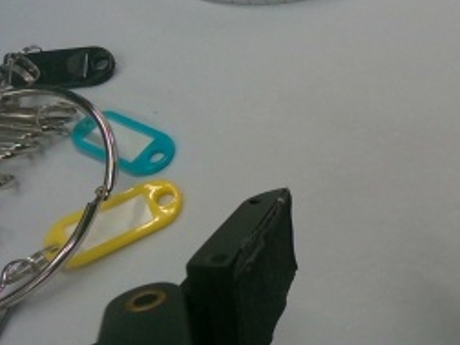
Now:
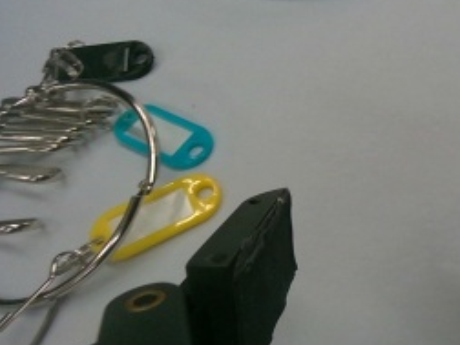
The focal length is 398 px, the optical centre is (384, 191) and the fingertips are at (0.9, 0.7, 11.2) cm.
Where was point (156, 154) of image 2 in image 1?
[114, 160]
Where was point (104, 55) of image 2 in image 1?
[64, 61]
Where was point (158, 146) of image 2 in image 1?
[117, 152]
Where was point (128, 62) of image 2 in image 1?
[88, 68]
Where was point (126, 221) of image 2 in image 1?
[82, 228]
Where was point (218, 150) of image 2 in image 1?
[179, 156]
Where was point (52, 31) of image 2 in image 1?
[6, 36]
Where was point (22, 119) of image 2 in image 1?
out of view
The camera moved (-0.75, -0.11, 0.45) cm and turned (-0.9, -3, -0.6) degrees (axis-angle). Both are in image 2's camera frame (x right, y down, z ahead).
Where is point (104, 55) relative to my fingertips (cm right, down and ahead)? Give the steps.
Match in image 1: (64, 61)
Lens distortion: small
Without the rotation = (64, 61) rotated by (0.9, 3, 0.6) degrees = (97, 56)
Parallax in x = 97 - 104 = -7 px, too small to triangulate
Depth: about 19.2 cm
Right of the camera = (x - centre x) * depth / focal length = (104 - 384) * 19.2 / 398 = -13.5 cm
Down from the camera = (y - centre y) * depth / focal length = (55 - 191) * 19.2 / 398 = -6.6 cm
From the fingertips = (right, down, depth) - fingertips = (-13.5, -6.6, 19.2) - (0.9, 0.7, 11.2) = (-14.4, -7.3, 8.0) cm
Would closing now pinch that exact spot? no
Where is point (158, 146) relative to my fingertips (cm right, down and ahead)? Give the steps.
Match in image 1: (117, 152)
Lens distortion: small
Without the rotation = (117, 152) rotated by (0.9, 3, 0.6) degrees = (146, 144)
Parallax in x = 146 - 158 = -12 px
Pixels from centre = 146 - 384 = -238 px
Depth = (focal length * move right - pixels from centre * move ahead) / parallax = (398 * (-0.75) - (-238) * 0.45) / (-12) = (-298.5 - (-107.1)) / (-12) = -191.4 / (-12) = 16.0 cm
Right of the camera = (x - centre x) * depth / focal length = (158 - 384) * 16.0 / 398 = -9.1 cm
Down from the camera = (y - centre y) * depth / focal length = (146 - 191) * 16.0 / 398 = -1.8 cm
From the fingertips = (right, down, depth) - fingertips = (-9.1, -1.8, 16.0) - (0.9, 0.7, 11.2) = (-10.0, -2.5, 4.8) cm
Would closing now pinch that exact spot? no
